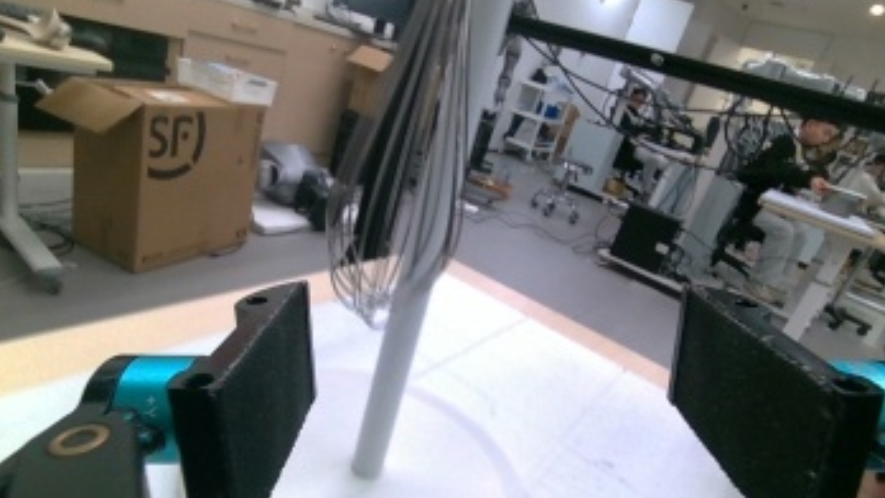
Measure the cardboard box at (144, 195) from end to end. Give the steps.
True size ≈ 56.1 cm
Edges: (139, 271), (152, 86)
Size in the image = √((152 - 139)² + (271 - 86)²) = 185 px
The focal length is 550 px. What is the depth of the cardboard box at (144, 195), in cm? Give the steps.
Depth = focal length · true size / size in the image = 550 · 56.1 / 185 = 166.8 cm
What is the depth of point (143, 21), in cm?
225.8
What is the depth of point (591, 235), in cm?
380.3
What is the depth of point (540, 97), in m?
4.985
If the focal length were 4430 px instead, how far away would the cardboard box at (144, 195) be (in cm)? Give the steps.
Depth = focal length · true size / size in the image = 4430 · 56.1 / 185 = 1343.4 cm
